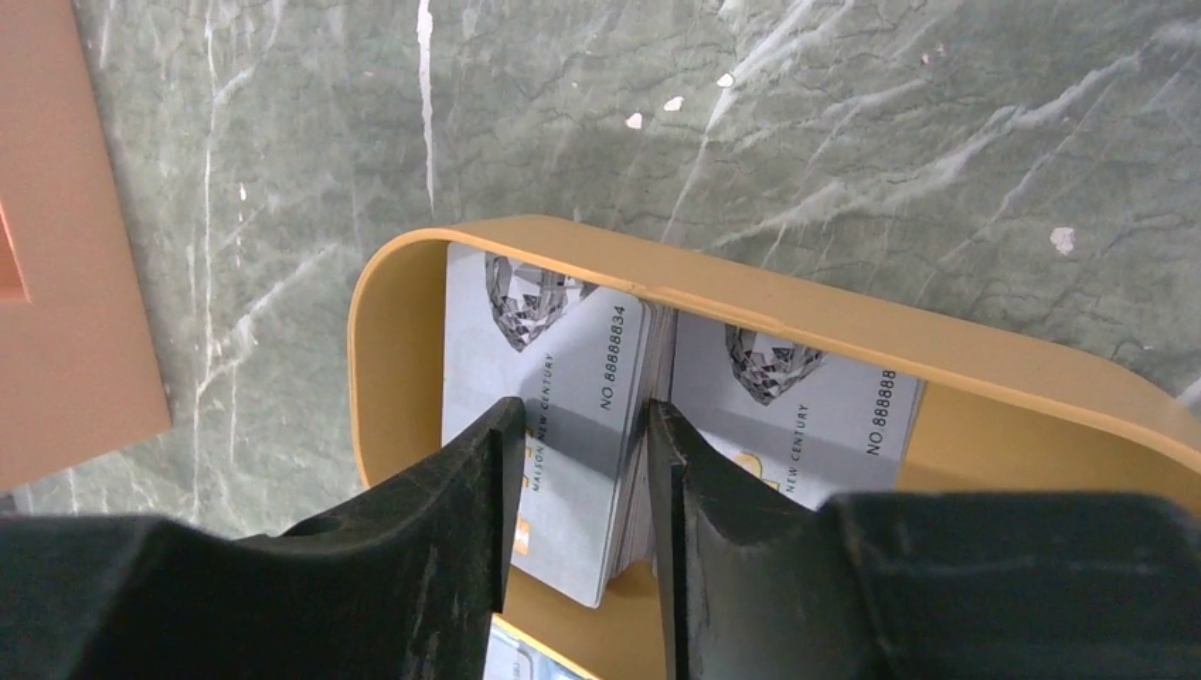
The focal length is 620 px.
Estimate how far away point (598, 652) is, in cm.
15.6
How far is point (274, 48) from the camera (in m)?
0.207
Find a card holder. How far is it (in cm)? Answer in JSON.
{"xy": [1011, 446], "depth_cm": 12.5}
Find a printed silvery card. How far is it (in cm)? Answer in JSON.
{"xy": [802, 411], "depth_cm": 14.1}
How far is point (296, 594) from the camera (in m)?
0.047
